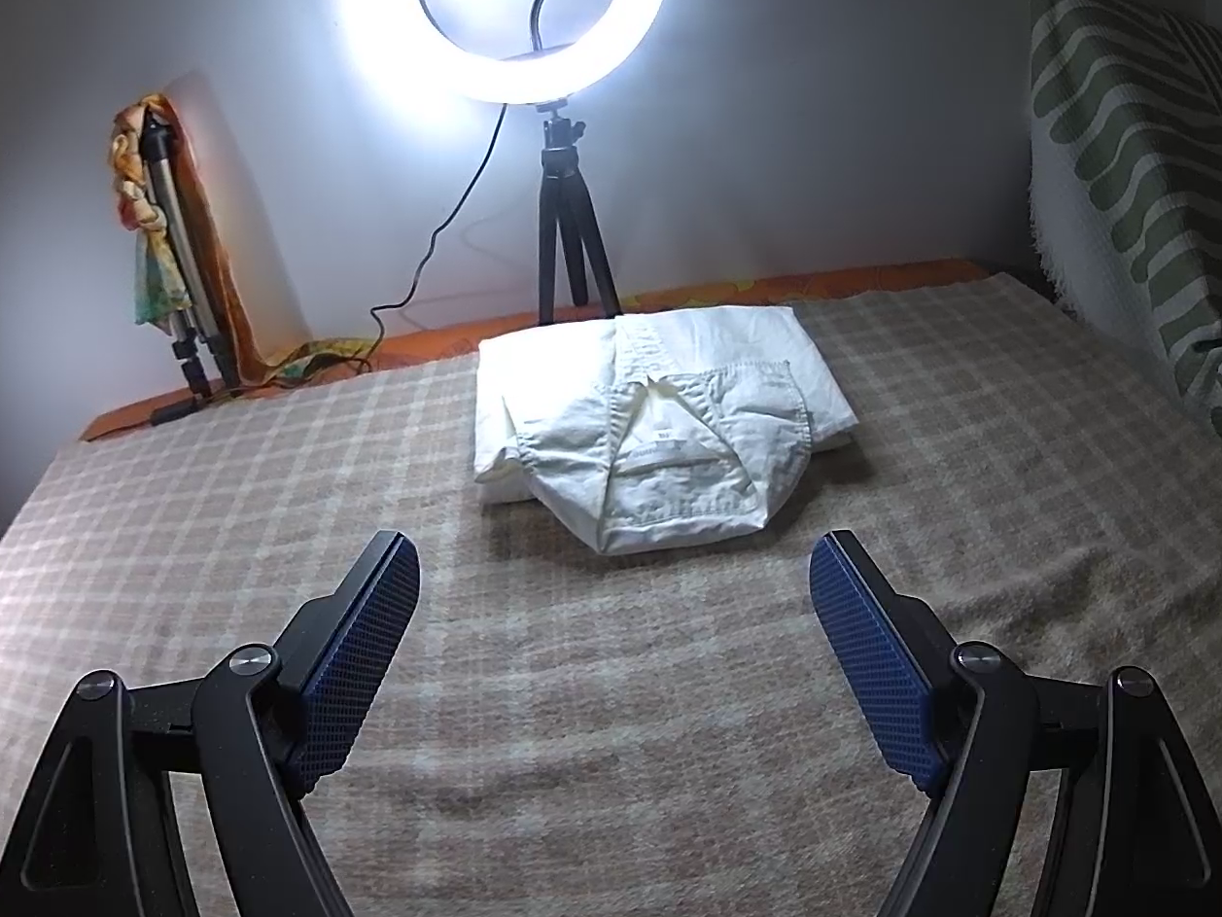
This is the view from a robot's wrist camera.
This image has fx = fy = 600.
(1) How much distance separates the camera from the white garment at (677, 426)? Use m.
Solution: 0.372 metres.
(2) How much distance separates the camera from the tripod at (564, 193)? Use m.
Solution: 0.495 metres.
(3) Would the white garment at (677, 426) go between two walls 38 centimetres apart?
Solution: Yep.
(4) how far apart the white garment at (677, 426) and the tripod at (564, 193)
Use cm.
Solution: 23.8 centimetres.
